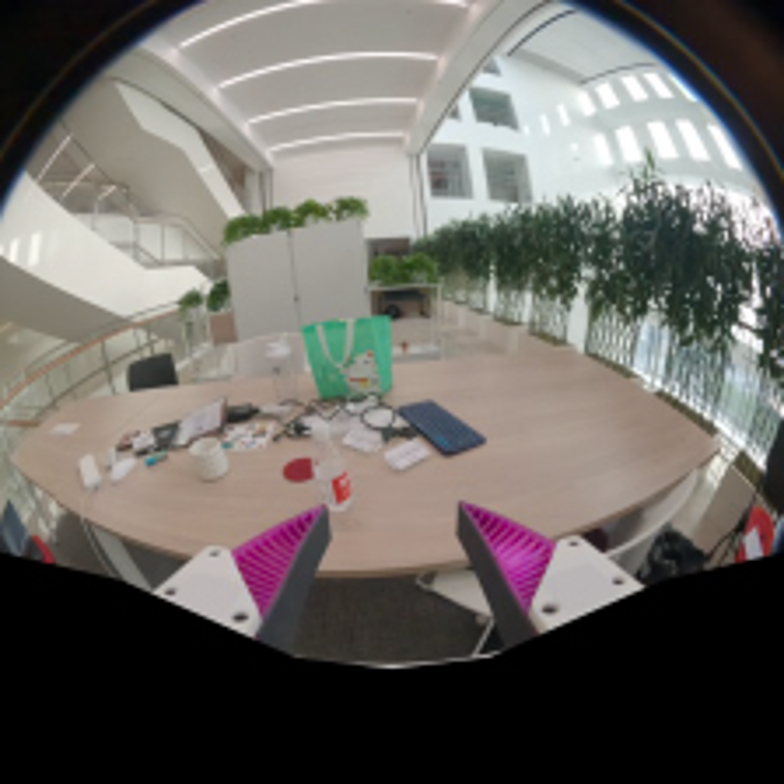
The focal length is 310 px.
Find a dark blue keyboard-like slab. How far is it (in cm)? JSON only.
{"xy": [442, 428], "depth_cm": 76.6}
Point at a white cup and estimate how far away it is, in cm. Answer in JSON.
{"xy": [211, 460], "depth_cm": 59.6}
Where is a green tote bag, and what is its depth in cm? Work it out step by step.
Pixel: (348, 358)
Edge pixels: (345, 318), (355, 391)
Apparent size = √((355 - 345)² + (391 - 318)²) = 74 px
Actual size ≈ 23.1 cm
Depth = focal length · actual size / apparent size = 310 · 23.1 / 74 = 96.8 cm
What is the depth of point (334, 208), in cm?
285.8
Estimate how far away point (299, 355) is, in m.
1.39
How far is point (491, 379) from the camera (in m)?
1.09
